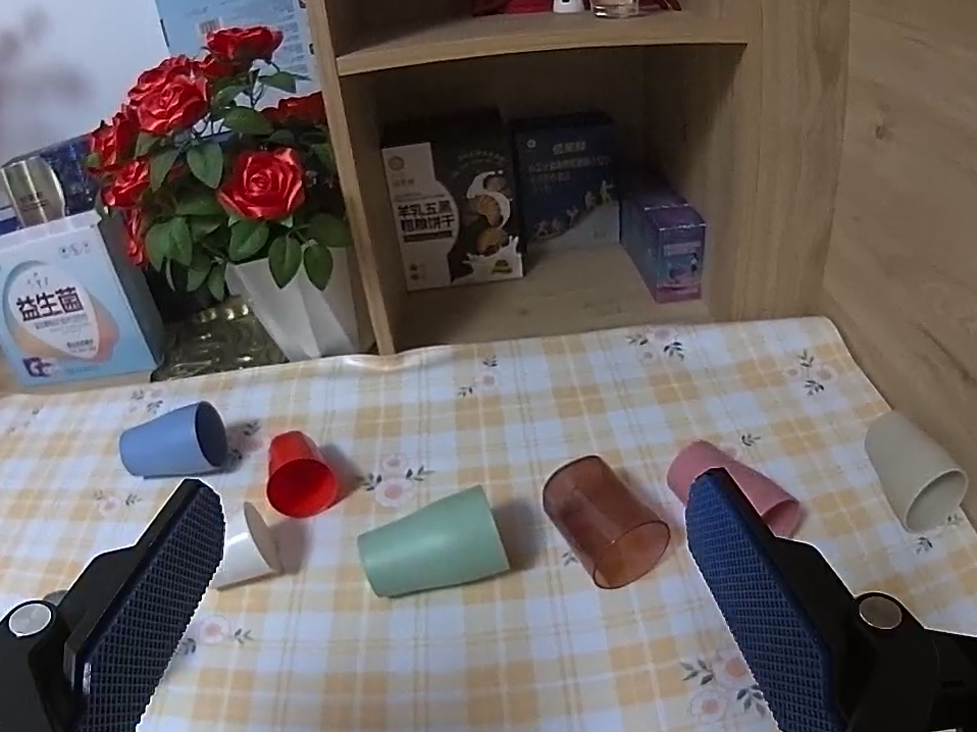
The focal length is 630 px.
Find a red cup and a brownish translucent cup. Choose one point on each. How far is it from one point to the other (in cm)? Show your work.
Red cup: pixel (303, 482), depth ~ 56.7 cm
Brownish translucent cup: pixel (609, 528), depth ~ 42.8 cm
Offset across the image ~ 25.1 cm
Depth offset = 56.7 - 42.8 = 13.9 cm
Total distance = sqrt(offset across the image**2 + depth offset**2) = sqrt(25.1**2 + 13.9**2) = 28.7 cm
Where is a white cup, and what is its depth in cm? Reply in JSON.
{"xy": [252, 552], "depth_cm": 46.5}
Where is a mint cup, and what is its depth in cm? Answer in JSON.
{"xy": [450, 542], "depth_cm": 44.5}
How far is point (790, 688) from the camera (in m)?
0.07
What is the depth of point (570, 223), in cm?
94.7
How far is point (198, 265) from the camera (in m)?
0.66
